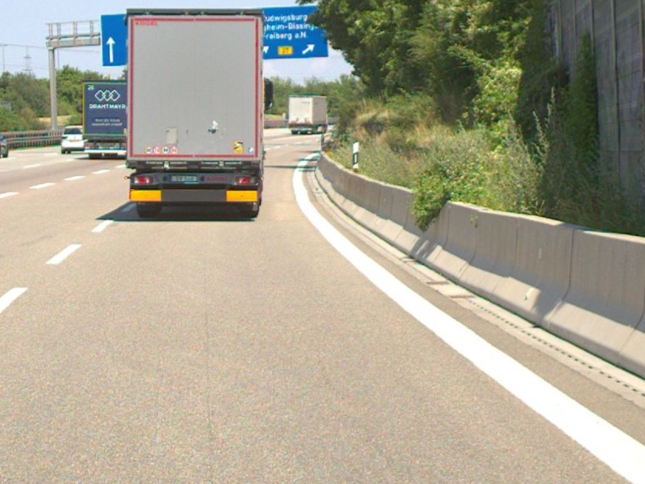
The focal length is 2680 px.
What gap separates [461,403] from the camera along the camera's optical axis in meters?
15.7

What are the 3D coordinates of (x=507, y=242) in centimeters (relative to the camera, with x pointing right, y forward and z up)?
(193, 2822, 0)

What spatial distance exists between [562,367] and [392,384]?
1958mm

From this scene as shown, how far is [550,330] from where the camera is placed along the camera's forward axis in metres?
21.9

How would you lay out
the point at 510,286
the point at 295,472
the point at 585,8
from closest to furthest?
the point at 295,472 < the point at 510,286 < the point at 585,8

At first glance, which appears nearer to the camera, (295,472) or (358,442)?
(295,472)

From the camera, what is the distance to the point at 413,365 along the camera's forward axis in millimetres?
18338

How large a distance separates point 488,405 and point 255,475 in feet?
11.7

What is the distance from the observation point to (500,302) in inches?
1005

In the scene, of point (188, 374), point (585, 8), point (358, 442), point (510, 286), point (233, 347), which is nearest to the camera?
point (358, 442)

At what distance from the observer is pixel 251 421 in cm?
1461

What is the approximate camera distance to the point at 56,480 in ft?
39.6

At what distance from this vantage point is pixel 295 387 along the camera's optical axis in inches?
656

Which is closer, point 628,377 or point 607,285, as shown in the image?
point 628,377

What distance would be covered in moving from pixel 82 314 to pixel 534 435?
991 cm

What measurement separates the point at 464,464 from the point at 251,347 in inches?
272

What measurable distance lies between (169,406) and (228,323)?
699cm

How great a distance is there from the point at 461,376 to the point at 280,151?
105 ft

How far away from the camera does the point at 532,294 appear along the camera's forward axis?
24.5m

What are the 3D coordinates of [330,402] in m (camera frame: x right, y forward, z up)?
(0.04, 15.74, -0.93)

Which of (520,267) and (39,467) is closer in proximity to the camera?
(39,467)

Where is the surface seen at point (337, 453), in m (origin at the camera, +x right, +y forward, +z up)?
(0.07, 13.23, -1.03)

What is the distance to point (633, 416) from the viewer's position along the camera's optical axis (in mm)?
15084
